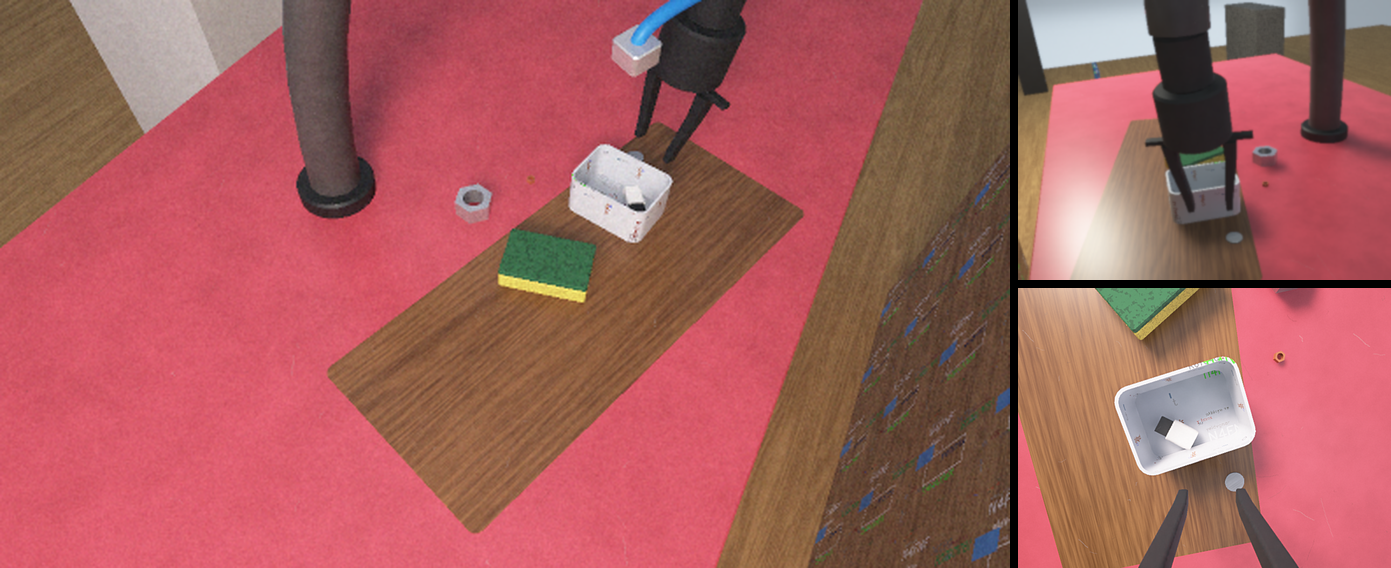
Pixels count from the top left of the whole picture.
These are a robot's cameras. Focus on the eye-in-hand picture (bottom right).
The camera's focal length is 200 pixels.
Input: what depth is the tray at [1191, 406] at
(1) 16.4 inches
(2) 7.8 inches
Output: (2) 7.8 inches
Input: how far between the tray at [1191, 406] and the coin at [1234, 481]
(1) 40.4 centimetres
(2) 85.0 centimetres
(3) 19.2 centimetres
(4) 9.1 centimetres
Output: (4) 9.1 centimetres
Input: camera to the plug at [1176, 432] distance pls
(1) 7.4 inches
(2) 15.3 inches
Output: (1) 7.4 inches
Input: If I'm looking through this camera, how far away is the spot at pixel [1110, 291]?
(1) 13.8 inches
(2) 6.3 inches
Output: (2) 6.3 inches
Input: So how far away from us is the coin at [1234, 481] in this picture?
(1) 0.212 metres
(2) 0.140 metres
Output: (1) 0.212 metres
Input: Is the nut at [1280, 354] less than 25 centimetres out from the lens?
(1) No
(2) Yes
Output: (2) Yes
